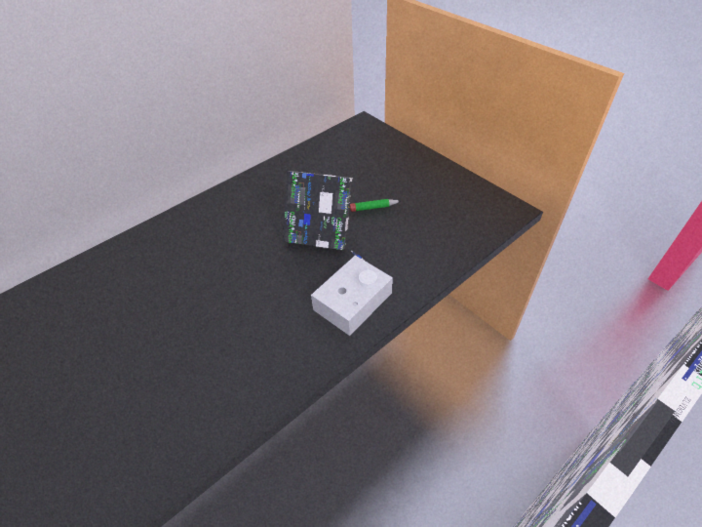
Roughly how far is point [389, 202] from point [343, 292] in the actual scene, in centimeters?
29.7
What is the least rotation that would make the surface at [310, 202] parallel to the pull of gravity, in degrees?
34
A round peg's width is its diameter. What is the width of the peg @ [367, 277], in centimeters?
3.5
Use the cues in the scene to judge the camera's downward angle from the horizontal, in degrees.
48
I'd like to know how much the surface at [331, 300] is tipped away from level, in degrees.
1
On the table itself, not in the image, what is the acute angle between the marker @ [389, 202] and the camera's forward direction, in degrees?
83
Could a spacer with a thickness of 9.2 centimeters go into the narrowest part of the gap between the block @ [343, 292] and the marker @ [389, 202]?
yes
